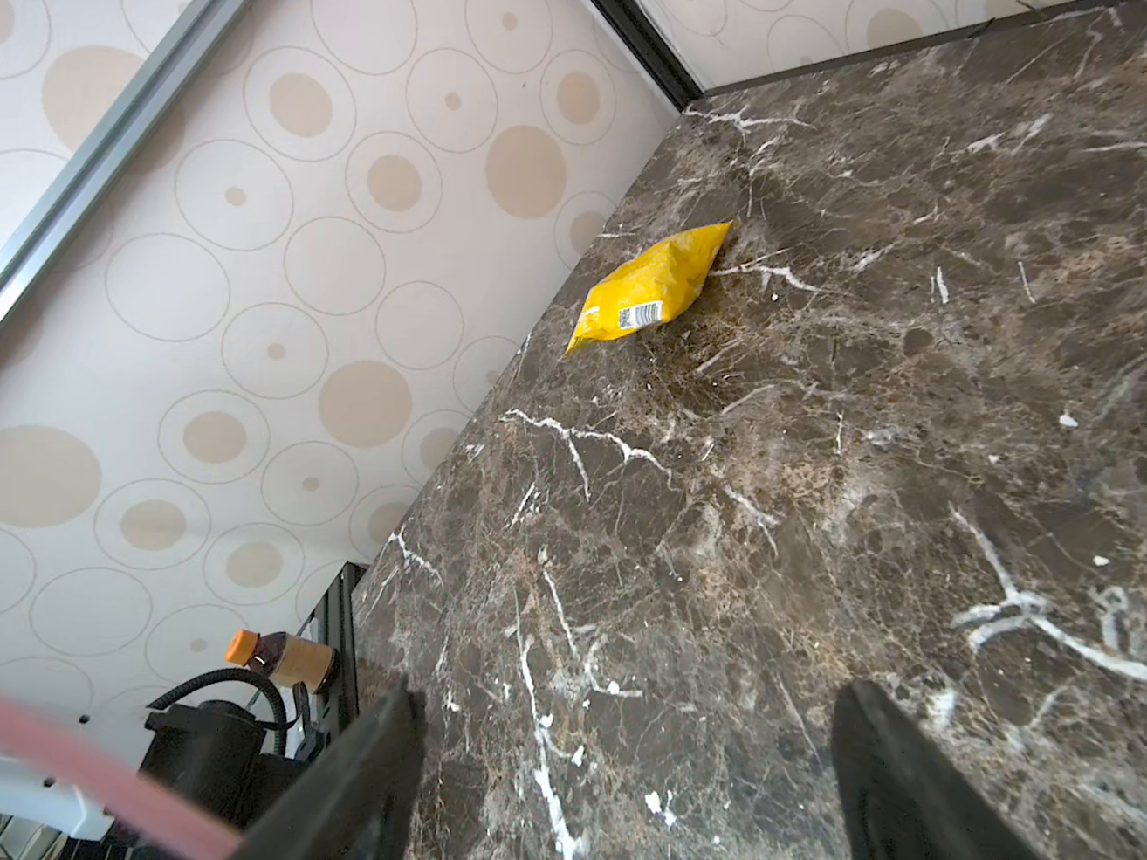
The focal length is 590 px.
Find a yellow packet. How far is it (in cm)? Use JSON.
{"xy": [651, 289], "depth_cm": 44.2}
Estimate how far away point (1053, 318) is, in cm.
27.3
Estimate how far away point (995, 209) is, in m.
0.327
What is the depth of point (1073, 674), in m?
0.203
